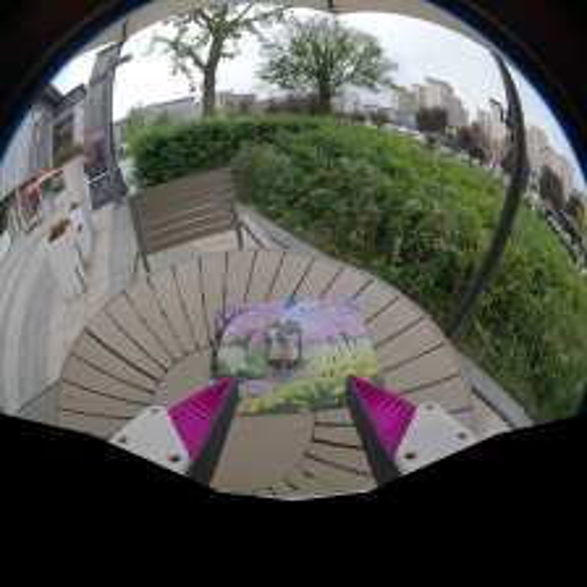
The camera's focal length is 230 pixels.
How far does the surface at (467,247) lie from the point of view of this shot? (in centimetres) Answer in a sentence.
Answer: The range from the camera to the surface at (467,247) is 107.1 centimetres.
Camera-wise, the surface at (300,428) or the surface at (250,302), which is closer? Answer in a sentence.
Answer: Between the surface at (300,428) and the surface at (250,302), the one that comes first in depth is the surface at (300,428).
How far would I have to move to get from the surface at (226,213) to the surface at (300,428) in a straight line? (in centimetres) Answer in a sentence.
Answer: The distance from the surface at (226,213) to the surface at (300,428) is 95.8 centimetres.
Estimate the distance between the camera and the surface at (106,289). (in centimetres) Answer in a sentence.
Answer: From the lens, the surface at (106,289) is about 159.3 centimetres away.
